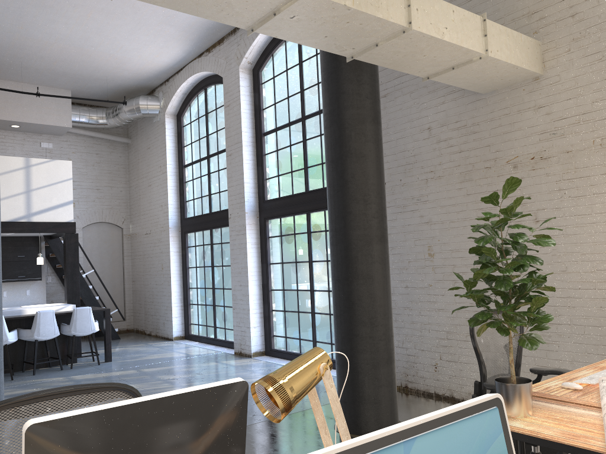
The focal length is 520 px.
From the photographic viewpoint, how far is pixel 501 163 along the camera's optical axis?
4.89m

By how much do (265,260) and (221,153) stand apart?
8.10 ft

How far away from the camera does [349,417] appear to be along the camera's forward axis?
447cm

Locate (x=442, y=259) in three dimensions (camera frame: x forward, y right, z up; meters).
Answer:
(5.43, 1.44, -0.25)

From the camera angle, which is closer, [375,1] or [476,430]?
[476,430]

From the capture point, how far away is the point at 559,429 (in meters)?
2.14

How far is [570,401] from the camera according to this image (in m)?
2.53

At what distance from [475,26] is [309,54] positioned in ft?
13.2

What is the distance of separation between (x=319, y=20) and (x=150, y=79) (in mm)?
8458

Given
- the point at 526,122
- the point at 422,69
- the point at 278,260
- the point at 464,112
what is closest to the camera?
the point at 422,69

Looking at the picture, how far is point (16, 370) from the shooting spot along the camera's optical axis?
26.7ft

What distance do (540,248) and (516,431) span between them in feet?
9.22

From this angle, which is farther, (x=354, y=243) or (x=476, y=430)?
(x=354, y=243)

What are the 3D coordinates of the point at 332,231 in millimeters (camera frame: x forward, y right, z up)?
(4625, 263, 32)

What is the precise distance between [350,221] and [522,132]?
178 cm

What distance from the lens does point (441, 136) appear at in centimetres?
543

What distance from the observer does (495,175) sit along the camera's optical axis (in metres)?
4.94

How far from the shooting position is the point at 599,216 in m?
4.21

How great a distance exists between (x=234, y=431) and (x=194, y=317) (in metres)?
9.73

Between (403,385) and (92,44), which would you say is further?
(92,44)

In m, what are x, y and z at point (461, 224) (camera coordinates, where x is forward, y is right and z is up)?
(5.24, 1.59, 0.10)

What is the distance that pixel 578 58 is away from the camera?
433 cm

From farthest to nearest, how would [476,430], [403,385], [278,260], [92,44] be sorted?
[92,44], [278,260], [403,385], [476,430]
